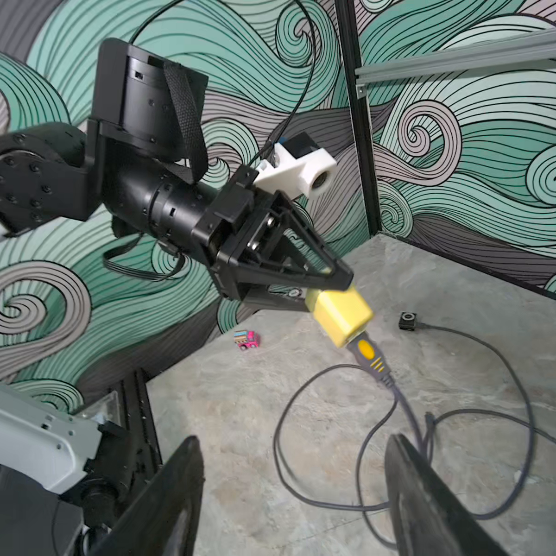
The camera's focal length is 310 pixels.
<question>From where this photo was taken, how far away is the yellow block at column 340, row 309?</question>
<answer>~8.3in</answer>
<question>distance left right from fingers to the yellow block at column 340, row 309?</question>
<answer>Right: 1.3in</answer>
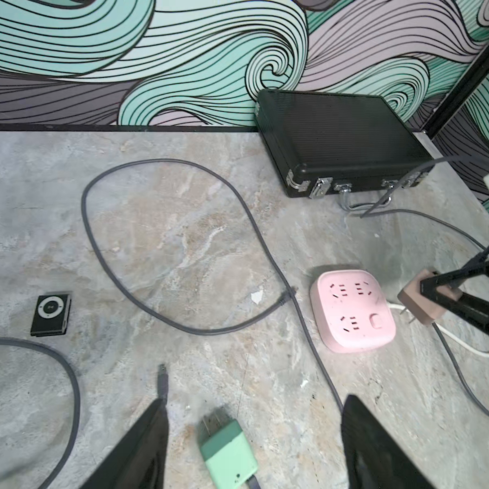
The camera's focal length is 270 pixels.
<question>From where this photo was taken, how far away is the green adapter?</question>
<answer>~9.7in</answer>
<question>distance left right from fingers to the pink power strip?</question>
<answer>Right: 4.9in</answer>
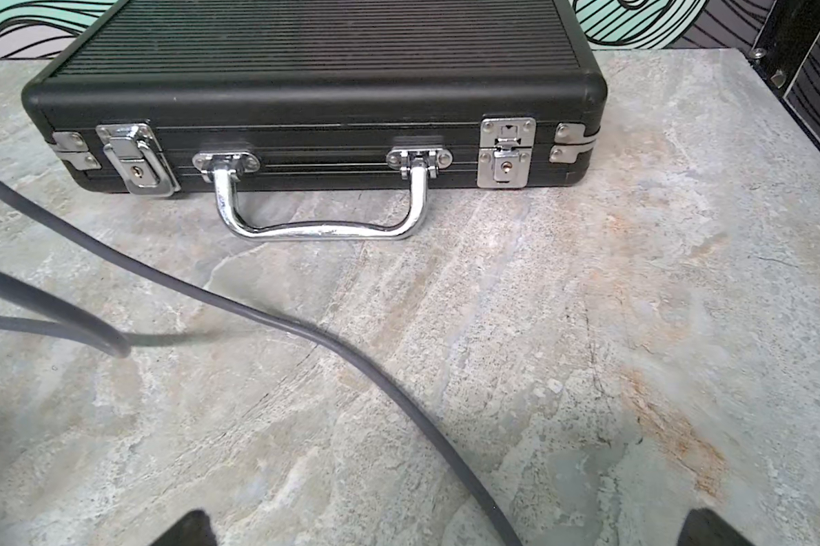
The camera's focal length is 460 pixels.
<question>From where this photo was taken, how far away is the black case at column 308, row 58?</question>
<answer>~10.0in</answer>
<question>distance left right from fingers to the black case?</question>
<answer>Left: 2.9in</answer>
